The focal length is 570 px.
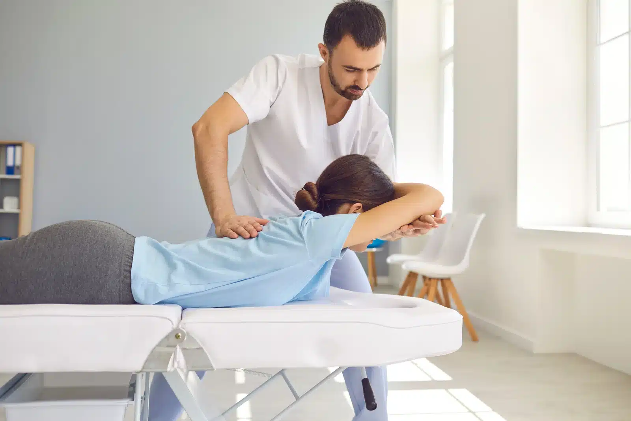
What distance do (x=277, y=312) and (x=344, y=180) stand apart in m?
0.49

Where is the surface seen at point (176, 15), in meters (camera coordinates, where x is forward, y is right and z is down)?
(5.62, -1.37, -1.93)

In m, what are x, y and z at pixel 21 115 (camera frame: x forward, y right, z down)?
(5.43, -2.82, -0.91)

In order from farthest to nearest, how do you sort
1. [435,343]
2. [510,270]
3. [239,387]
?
1. [510,270]
2. [239,387]
3. [435,343]

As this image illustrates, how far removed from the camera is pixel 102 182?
5.51 meters

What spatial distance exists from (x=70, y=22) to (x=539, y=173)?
183 inches

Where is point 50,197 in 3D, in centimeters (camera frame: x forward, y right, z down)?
(545, -254, -13)

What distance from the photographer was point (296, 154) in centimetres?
165

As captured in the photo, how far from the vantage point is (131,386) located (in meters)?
0.98

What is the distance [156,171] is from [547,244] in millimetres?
3861

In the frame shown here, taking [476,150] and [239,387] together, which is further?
[476,150]

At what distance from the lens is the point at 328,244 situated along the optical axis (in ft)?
3.59

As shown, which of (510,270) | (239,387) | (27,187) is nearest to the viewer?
(239,387)

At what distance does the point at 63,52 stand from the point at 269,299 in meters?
5.24

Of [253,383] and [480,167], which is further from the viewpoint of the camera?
[480,167]

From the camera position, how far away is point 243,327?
3.03 ft

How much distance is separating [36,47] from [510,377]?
517cm

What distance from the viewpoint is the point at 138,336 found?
2.94 feet

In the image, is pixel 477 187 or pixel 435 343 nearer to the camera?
pixel 435 343

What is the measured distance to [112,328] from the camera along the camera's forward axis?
0.89 meters

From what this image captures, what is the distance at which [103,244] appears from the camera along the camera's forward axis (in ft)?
3.45

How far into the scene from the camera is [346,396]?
86.7 inches

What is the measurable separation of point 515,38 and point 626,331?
1.65 meters
